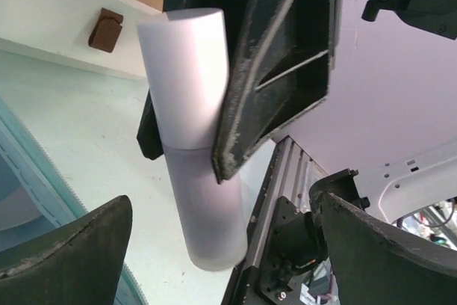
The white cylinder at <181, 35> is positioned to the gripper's left.
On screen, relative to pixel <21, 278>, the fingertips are higher.
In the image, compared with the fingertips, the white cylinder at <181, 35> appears higher.
